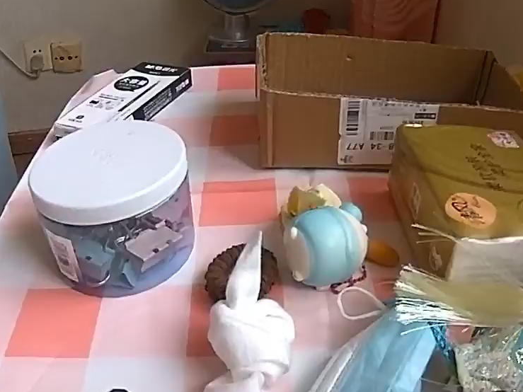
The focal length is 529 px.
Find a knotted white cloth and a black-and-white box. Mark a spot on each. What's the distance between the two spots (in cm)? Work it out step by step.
Knotted white cloth: at (246, 353), depth ≈ 24.6 cm
Black-and-white box: at (125, 95), depth ≈ 47.4 cm
Offset across the image ≈ 25.9 cm
Depth offset = 47.4 - 24.6 = 22.8 cm
Straight-line distance = √(offset across the image² + depth offset²) = √(25.9² + 22.8²) = 34.5 cm
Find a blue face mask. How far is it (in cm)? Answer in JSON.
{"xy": [372, 374], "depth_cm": 23.7}
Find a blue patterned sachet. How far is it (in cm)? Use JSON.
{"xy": [518, 361], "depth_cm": 25.3}
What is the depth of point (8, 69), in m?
1.239
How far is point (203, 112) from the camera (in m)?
0.489
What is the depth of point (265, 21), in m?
1.258
